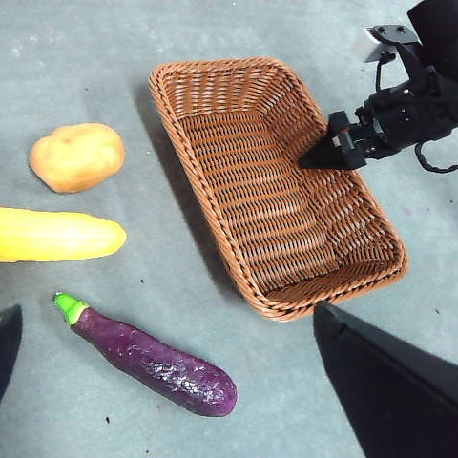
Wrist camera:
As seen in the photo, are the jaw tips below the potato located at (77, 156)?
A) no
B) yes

B

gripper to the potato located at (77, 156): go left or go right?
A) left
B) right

A

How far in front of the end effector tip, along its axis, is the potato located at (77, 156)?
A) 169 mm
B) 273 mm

B

